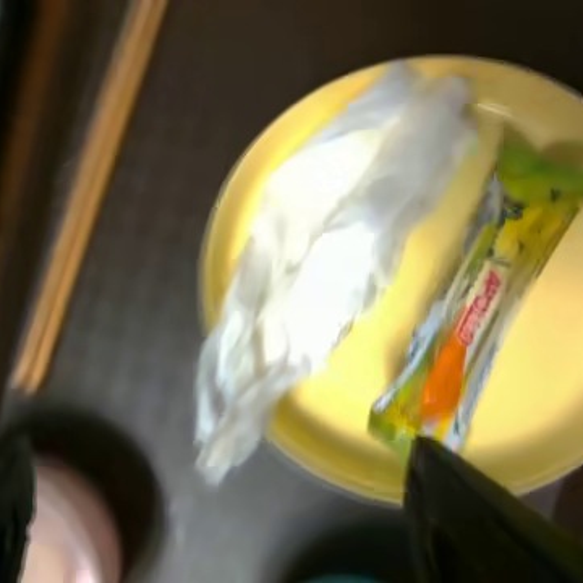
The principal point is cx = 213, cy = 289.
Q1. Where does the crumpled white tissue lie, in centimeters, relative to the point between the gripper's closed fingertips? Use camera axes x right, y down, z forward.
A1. (5.2, -4.6, 15.2)

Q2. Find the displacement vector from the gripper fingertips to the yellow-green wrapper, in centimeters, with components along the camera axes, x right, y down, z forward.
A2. (11.3, -2.7, 12.8)

